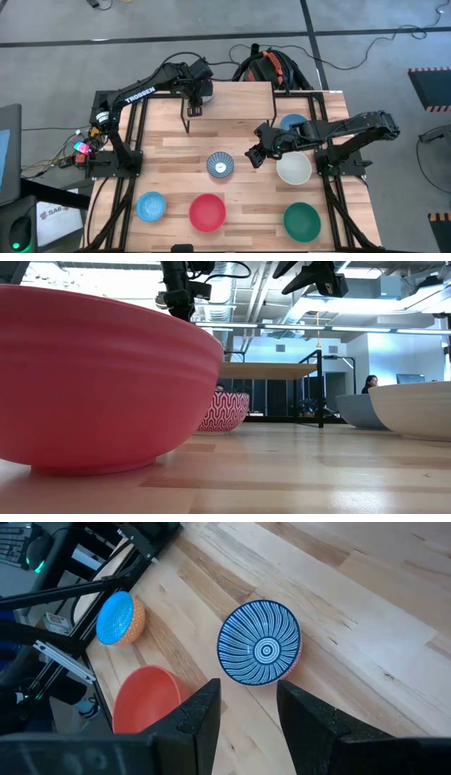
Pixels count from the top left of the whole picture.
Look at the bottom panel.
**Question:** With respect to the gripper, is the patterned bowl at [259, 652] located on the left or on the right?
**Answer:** Right.

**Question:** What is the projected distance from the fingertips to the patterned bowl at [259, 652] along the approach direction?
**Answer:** ~0.231m.

